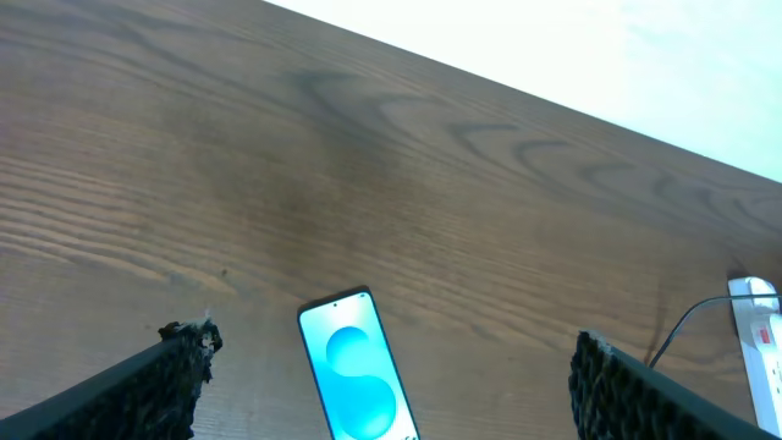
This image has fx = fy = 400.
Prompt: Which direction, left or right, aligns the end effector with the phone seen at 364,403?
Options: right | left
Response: left

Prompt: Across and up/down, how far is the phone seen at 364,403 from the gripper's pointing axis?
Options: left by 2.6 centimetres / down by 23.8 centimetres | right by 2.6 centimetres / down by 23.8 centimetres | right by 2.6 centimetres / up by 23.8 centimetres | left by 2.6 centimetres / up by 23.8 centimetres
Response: left by 2.6 centimetres / down by 23.8 centimetres

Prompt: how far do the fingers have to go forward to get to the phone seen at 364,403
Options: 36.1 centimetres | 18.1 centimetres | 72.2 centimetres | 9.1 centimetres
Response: 18.1 centimetres

